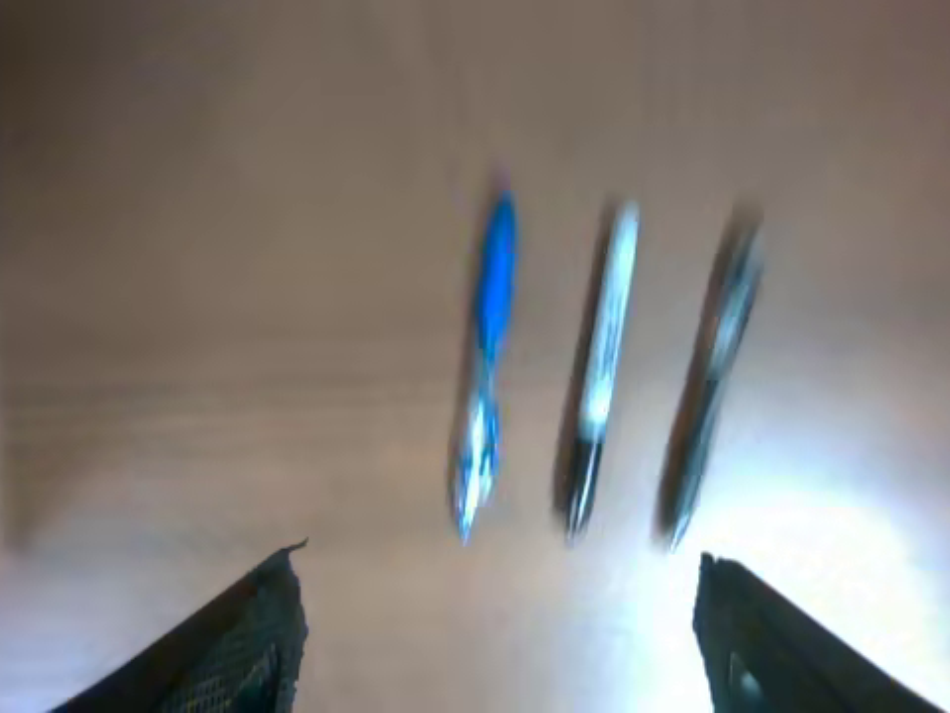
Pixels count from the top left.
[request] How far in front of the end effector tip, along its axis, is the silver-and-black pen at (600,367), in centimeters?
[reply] about 19.7 centimeters
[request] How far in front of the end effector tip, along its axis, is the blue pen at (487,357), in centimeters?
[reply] about 20.1 centimeters
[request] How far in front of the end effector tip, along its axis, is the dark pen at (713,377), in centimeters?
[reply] about 20.4 centimeters
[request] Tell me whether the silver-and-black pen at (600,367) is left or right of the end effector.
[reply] right
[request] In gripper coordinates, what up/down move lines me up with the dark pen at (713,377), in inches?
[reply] down 2.6 inches
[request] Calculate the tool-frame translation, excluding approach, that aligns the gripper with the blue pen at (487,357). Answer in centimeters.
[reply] left 0.9 centimeters / down 5.5 centimeters
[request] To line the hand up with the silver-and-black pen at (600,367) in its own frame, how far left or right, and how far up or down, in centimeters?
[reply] right 4.3 centimeters / down 5.8 centimeters
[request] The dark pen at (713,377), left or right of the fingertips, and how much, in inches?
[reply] right 3.9 inches
